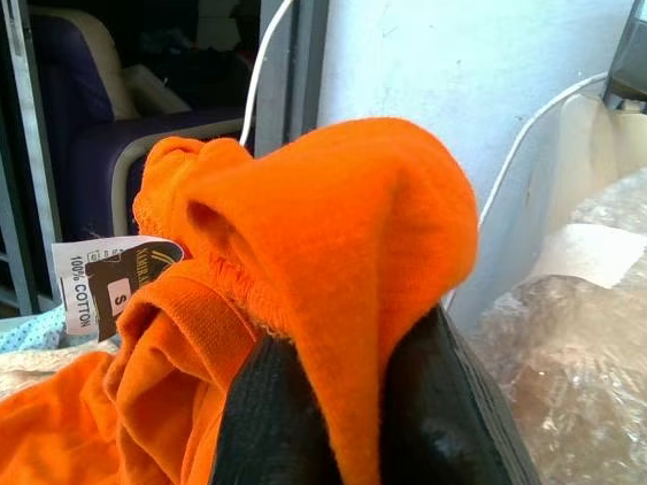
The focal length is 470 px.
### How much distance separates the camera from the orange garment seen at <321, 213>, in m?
around 0.06 meters

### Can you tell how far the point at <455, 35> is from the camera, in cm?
around 62 centimeters

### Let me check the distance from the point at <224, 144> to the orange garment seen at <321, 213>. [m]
around 0.07 meters

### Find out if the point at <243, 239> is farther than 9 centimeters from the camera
no

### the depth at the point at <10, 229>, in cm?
around 111 centimeters

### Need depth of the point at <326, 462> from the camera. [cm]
around 6 centimeters

